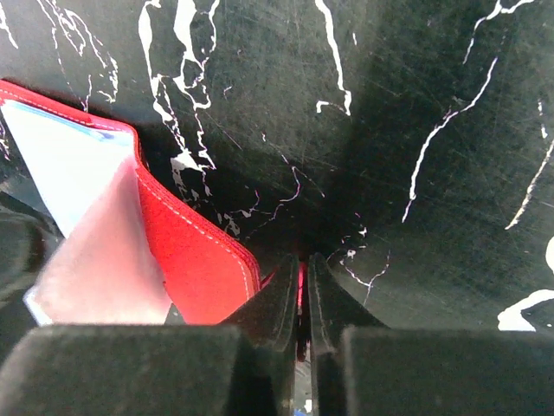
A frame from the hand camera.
Please report the distance between the lens and the surface at column 413, row 161.
=> Around 10.2 cm.
Please report the distance between the lens and the surface at column 291, row 226.
=> Around 14.5 cm.
Please report the distance between the lens and the surface at column 115, row 308.
=> Around 14.4 cm.
Please report the distance between the lens and the surface at column 257, row 84.
=> Around 11.0 cm.
Please report the distance between the lens and the surface at column 134, row 308.
=> Around 15.3 cm.
Please report the distance between the lens and the surface at column 92, row 16.
=> Around 12.5 cm.
From where this photo was taken, how far away is the surface at column 497, row 365?
=> Around 3.0 cm.
How far from the surface at column 413, row 161 is the surface at column 291, row 226?
=> Around 5.7 cm.
